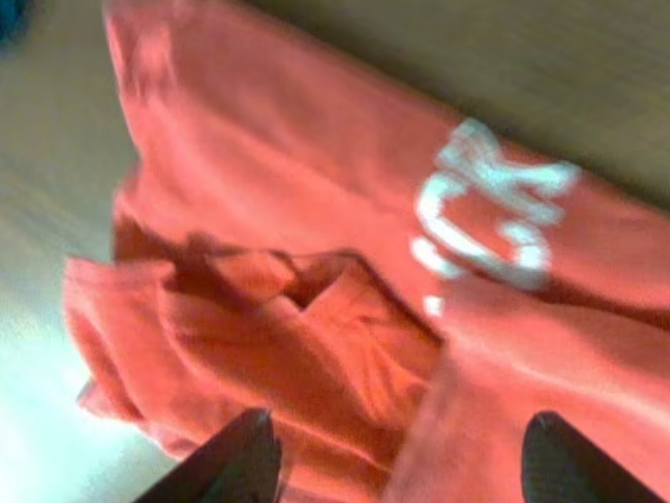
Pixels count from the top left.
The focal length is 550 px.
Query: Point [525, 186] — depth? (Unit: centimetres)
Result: 15.0 cm
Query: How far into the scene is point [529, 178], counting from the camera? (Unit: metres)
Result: 0.151 m
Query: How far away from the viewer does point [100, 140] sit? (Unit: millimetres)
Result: 311 mm
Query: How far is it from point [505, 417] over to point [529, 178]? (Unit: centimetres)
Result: 7.3 cm
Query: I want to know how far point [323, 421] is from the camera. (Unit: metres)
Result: 0.205 m
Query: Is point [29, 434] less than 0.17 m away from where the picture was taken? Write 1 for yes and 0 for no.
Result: 0
